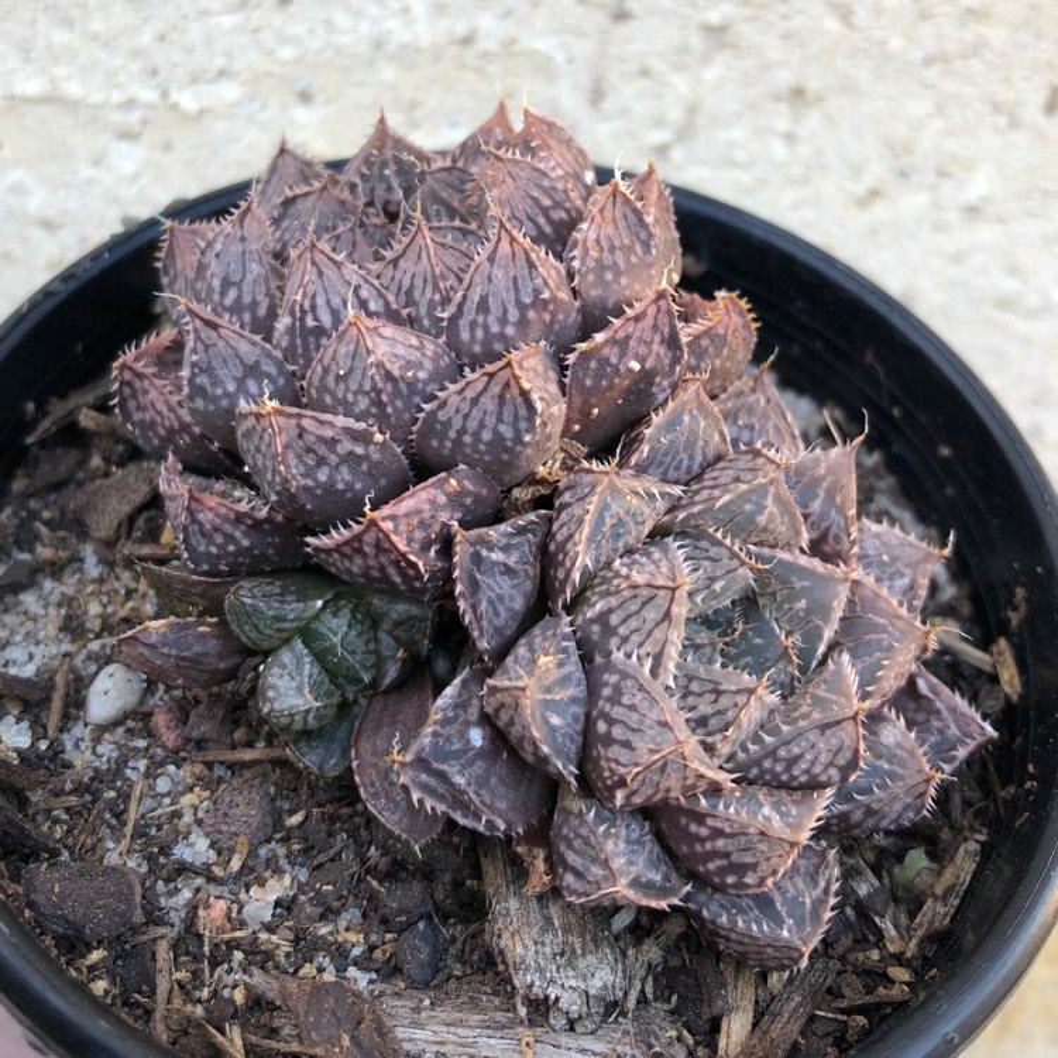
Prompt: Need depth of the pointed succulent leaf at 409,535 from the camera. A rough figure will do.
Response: 16 cm

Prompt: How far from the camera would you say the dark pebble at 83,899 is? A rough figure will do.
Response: 18 cm

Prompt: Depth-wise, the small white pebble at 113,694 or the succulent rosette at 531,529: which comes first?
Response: The succulent rosette

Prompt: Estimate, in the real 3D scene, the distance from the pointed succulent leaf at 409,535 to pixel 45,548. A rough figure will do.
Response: 7 cm

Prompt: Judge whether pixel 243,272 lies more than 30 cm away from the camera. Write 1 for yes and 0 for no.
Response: 0

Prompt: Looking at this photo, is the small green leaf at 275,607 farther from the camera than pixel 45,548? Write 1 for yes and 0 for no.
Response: 0

